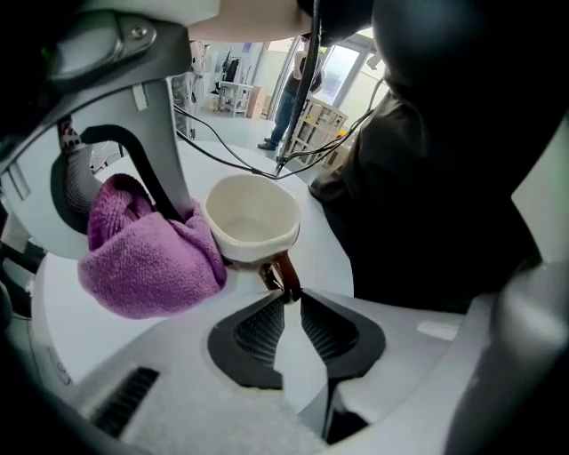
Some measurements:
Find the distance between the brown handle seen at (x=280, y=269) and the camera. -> 108 mm
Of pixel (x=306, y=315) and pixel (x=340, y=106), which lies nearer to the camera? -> pixel (x=306, y=315)
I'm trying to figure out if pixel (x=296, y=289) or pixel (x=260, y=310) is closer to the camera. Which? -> pixel (x=260, y=310)
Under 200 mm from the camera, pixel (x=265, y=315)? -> yes
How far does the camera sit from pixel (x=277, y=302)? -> 88 mm
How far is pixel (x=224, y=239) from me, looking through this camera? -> 107 mm
